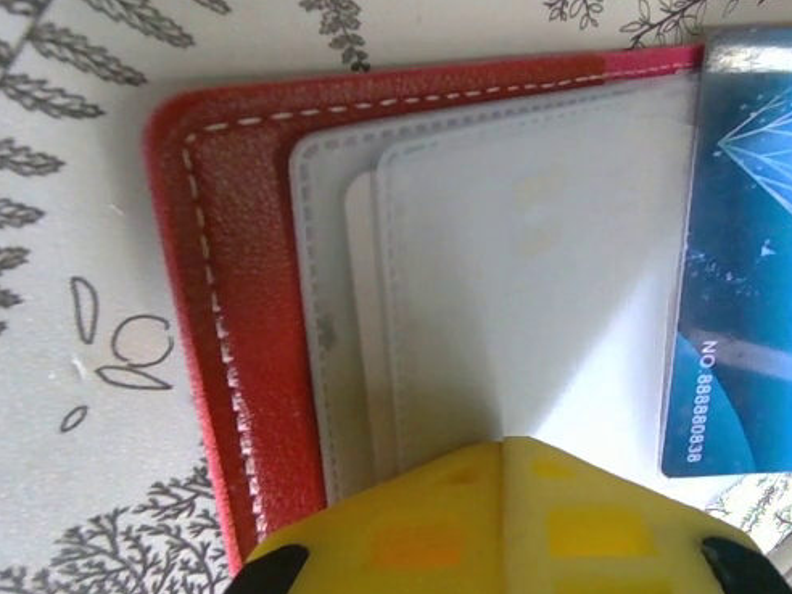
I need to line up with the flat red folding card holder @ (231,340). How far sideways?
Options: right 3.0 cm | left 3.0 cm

left 3.0 cm

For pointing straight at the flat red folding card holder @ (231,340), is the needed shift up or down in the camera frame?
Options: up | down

up

